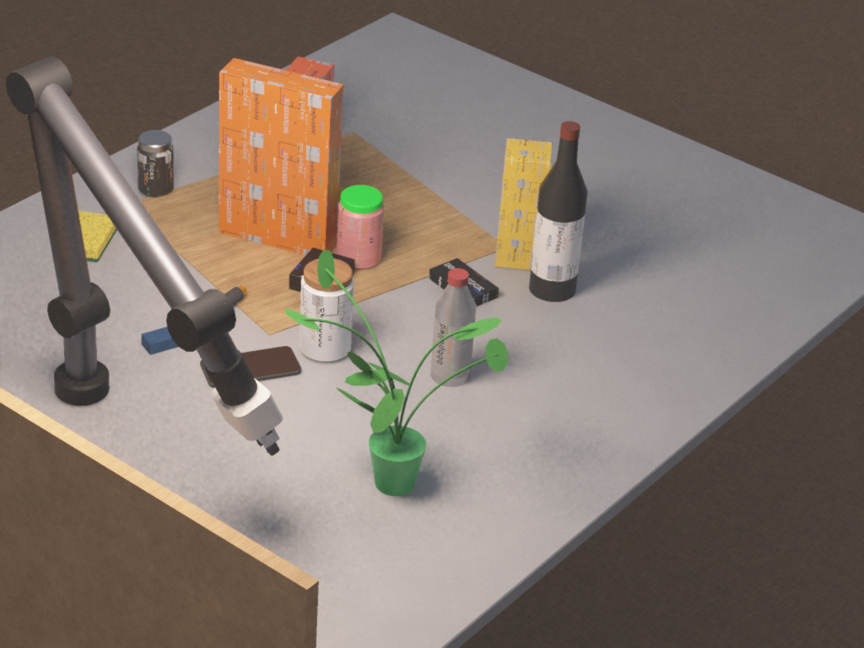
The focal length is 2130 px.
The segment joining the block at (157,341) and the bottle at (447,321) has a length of 0.44 meters.
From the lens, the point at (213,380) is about 2.77 meters away.
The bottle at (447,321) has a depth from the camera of 3.13 meters.
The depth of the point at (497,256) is 3.46 meters.
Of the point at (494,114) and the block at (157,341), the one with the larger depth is the point at (494,114).
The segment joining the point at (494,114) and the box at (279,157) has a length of 0.63 meters.
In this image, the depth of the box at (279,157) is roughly 3.37 meters.
